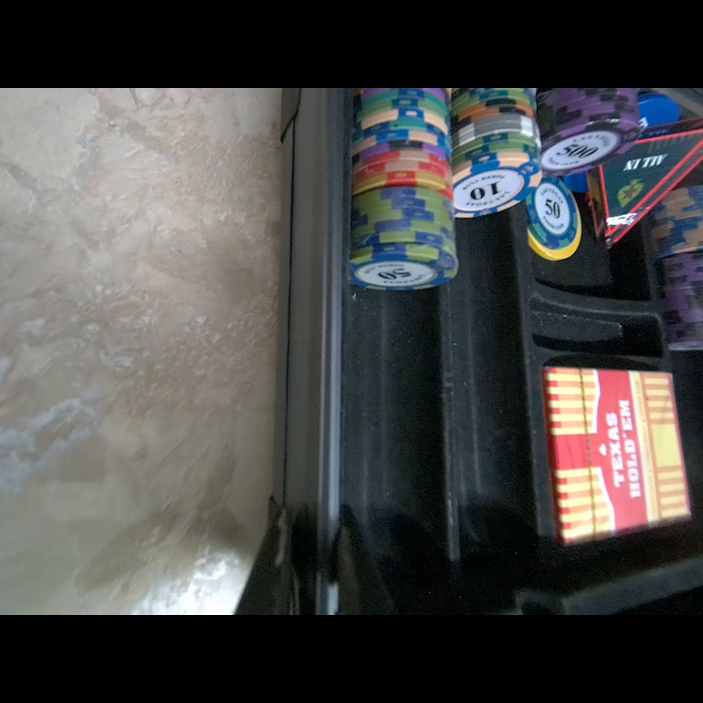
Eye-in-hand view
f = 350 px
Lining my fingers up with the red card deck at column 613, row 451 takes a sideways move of 125 millimetres to the right.
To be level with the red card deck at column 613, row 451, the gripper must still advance 46 millimetres.
